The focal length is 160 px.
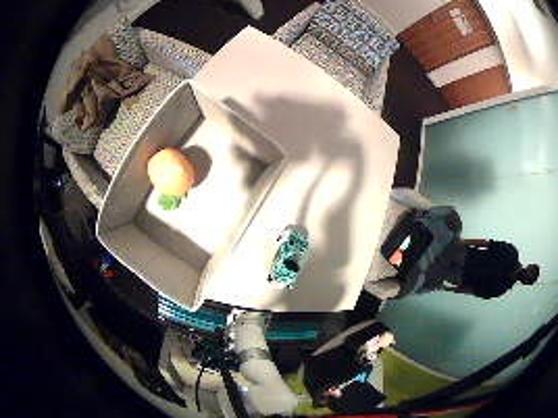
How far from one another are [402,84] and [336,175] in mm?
3028

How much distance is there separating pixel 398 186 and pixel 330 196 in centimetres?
180.9

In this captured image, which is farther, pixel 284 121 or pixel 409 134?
pixel 409 134

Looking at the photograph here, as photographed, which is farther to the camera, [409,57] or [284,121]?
[409,57]

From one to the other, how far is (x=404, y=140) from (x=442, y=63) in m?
3.087

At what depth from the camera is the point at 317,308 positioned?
51.1 cm

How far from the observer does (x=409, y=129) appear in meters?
1.640

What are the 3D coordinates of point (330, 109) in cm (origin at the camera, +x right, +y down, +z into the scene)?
(16.2, -33.5, 43.4)

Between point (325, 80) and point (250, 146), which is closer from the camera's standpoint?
point (250, 146)

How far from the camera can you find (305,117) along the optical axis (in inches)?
16.40

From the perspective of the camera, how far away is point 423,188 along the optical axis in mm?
1644

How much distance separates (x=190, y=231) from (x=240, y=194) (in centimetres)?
15.7

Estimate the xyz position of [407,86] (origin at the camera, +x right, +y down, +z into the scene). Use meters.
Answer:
(2.266, -2.183, 1.604)

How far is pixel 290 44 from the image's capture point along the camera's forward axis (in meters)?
0.655

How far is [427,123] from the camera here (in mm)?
1582

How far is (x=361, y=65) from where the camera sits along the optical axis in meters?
0.765

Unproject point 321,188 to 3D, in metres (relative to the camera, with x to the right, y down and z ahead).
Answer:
(0.129, -0.061, 0.460)

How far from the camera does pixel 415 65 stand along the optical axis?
167.9 cm

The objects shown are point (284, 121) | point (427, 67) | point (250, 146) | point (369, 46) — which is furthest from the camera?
point (427, 67)

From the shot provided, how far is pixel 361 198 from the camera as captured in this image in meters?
0.507

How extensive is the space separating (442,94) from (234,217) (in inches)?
216.97

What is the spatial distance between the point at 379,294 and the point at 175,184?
123.6cm

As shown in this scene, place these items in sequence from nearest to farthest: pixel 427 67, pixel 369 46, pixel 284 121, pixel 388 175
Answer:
pixel 284 121, pixel 388 175, pixel 369 46, pixel 427 67
